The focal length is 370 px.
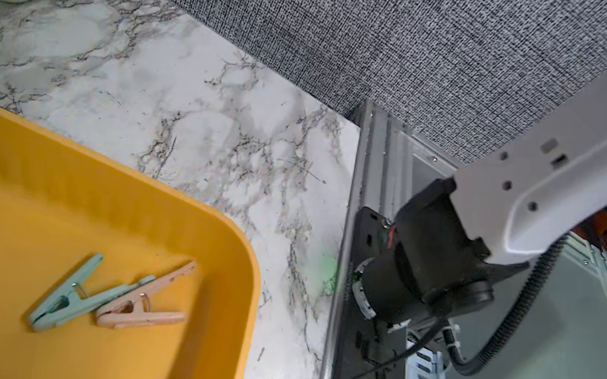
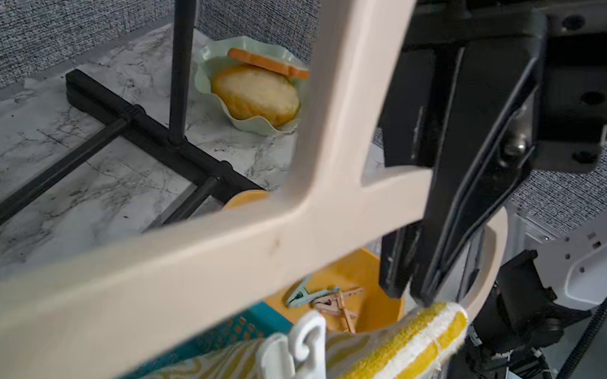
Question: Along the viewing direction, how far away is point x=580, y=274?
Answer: 38.8 cm

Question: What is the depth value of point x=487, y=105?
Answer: 11.7 cm

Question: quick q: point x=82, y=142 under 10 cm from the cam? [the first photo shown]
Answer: no

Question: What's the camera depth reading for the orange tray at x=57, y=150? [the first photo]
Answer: 22.5 cm

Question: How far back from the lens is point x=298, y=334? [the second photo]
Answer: 8.7 cm

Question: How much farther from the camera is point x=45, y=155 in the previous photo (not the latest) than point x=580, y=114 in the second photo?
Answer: 8.5 cm

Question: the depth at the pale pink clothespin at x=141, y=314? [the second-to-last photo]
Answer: 23.8 cm

